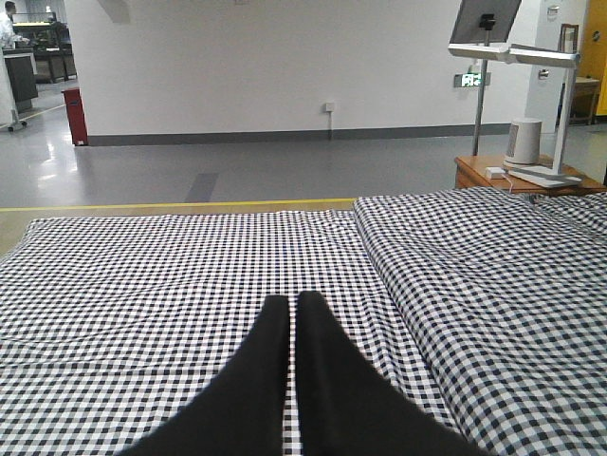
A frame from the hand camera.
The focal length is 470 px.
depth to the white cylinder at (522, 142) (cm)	183
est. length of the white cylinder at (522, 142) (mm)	173
